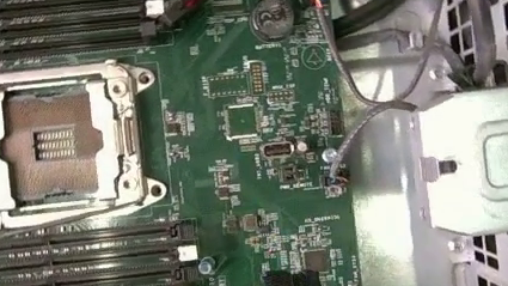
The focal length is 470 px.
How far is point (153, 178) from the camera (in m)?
0.234
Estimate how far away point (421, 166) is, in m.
0.161
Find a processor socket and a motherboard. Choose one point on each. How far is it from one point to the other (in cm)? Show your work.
Processor socket: at (51, 152), depth ~ 23.1 cm
Motherboard: at (105, 172), depth ~ 22.8 cm
Difference in the image plane ~ 2.9 cm
Depth difference = 23.1 - 22.8 = 0.3 cm
Distance = sqrt(difference in the image plane**2 + depth difference**2) = sqrt(2.9**2 + 0.3**2) = 2.9 cm
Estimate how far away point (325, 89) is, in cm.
23.9
